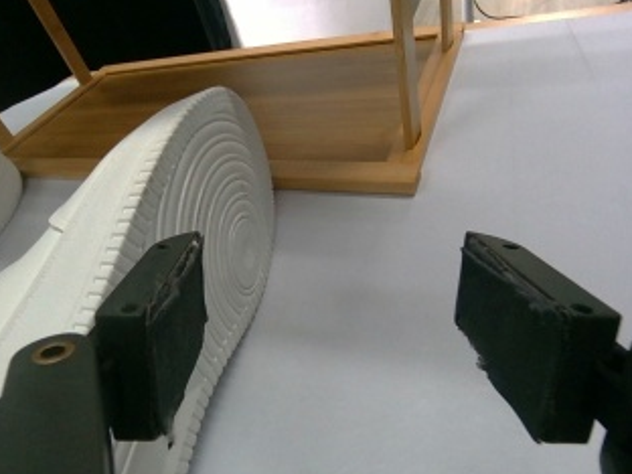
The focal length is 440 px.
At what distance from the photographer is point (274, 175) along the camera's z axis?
0.302m

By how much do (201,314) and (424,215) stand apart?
18.5 cm

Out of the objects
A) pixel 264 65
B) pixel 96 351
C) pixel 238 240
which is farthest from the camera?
pixel 264 65

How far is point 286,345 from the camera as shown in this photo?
216mm

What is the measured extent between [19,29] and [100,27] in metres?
0.284

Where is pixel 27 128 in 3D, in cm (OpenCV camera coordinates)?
(-33.4, -12.6, 49.0)

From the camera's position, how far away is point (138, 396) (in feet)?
0.227

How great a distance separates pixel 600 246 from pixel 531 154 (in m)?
0.078

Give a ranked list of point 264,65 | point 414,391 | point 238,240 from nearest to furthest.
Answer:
1. point 414,391
2. point 238,240
3. point 264,65

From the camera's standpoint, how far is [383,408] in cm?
18.4

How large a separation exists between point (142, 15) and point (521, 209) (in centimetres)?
175.2

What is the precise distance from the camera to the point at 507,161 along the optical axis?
27.2 centimetres

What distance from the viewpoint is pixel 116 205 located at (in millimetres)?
148

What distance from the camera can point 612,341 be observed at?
0.068 m

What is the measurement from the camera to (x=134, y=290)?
7.5 centimetres

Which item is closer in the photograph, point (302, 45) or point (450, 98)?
point (450, 98)

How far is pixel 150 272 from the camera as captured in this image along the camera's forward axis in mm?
82

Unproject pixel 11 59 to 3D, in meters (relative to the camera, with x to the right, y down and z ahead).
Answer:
(-0.971, -0.565, 1.341)

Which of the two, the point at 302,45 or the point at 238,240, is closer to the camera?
the point at 238,240

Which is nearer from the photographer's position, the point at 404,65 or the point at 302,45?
the point at 404,65

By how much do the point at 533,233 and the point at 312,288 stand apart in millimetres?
116

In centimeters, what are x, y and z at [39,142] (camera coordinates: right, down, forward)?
(-30.2, -10.3, 46.2)

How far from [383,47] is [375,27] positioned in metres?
1.654
